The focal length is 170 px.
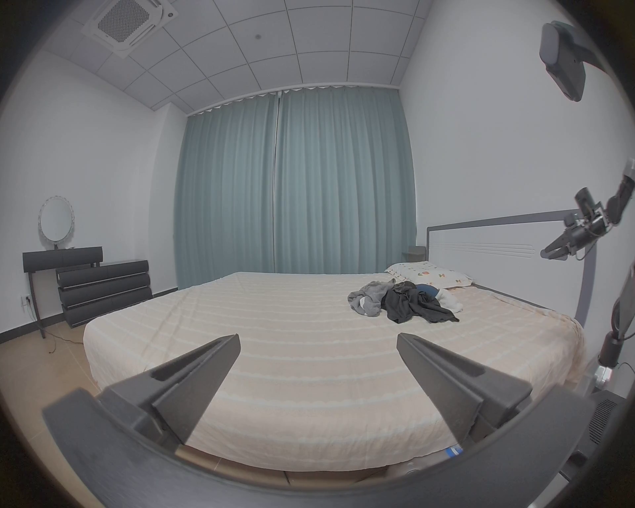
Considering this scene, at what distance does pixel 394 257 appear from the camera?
6.292 ft

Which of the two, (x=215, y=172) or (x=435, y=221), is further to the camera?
(x=215, y=172)

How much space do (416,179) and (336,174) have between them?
951 mm

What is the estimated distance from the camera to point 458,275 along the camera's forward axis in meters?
0.97

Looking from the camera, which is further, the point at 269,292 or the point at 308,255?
the point at 308,255

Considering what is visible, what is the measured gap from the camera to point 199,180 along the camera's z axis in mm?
2022

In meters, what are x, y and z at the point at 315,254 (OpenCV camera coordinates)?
(-0.009, 0.010, 1.966)

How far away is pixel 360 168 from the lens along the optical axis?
185.3cm

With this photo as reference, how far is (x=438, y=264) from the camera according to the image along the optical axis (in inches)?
53.05

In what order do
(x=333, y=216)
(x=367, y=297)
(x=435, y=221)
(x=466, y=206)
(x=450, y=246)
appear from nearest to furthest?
(x=367, y=297), (x=466, y=206), (x=450, y=246), (x=435, y=221), (x=333, y=216)

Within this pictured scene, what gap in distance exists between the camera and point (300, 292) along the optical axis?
1.04 meters

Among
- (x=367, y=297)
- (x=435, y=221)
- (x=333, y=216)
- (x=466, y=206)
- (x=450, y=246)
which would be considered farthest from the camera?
(x=333, y=216)

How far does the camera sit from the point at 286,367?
0.38m

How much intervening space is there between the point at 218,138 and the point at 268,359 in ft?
9.14

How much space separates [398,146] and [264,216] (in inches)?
73.62

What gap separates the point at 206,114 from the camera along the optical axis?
195.1 centimetres

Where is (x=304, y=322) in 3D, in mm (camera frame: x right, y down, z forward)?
(-47, 266, 636)

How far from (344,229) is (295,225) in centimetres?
56.3

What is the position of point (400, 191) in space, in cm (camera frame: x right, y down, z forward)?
(99.8, -73.4, 184.4)

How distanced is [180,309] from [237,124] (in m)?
2.47

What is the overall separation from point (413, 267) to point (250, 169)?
2.11 m

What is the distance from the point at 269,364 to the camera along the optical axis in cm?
38.6
